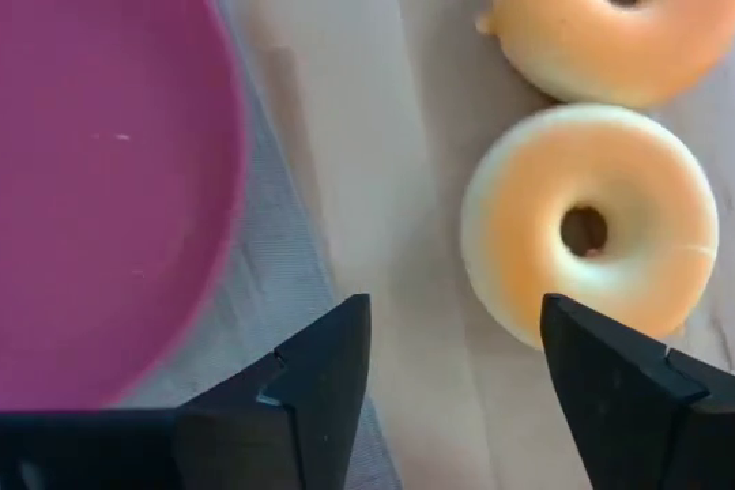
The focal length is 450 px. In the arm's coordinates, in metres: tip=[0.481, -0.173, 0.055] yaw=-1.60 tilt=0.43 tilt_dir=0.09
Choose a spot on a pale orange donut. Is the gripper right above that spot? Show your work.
Pale orange donut: at (590, 225)
Going straight down, the gripper lands at: (460, 302)
Offset right in the picture ~ 0.043 m
Offset up in the picture ~ 0.027 m
Picture right, in the arm's axes = (cos(yaw), sin(yaw)) = (cos(-1.60), sin(-1.60)) = (-0.029, -1.000)
Picture up, in the arm's axes = (-sin(yaw), cos(yaw)) = (1.000, -0.029)
Move = offset right * picture right + offset up * picture up = 0.043 * (-0.029, -1.000) + 0.027 * (1.000, -0.029) = (0.026, -0.044) m
Target = tip + move = (0.481, -0.173) + (0.026, -0.044) = (0.507, -0.217) m
Length of the move = sqrt(0.026**2 + (-0.044)**2) = 0.051 m
Lined up (within 0.02 m)? 0.051 >= 0.02, so no
